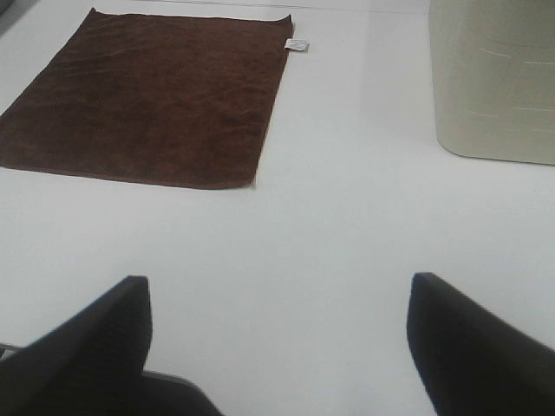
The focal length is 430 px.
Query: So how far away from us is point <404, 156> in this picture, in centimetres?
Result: 46.5 cm.
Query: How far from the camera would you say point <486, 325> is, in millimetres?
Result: 90 mm.
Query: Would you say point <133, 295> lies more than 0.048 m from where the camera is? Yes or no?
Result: Yes.
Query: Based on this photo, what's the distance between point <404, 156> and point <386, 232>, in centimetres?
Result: 10.1 cm.
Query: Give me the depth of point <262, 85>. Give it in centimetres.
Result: 54.2 cm.
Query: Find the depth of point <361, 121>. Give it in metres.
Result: 0.499 m.
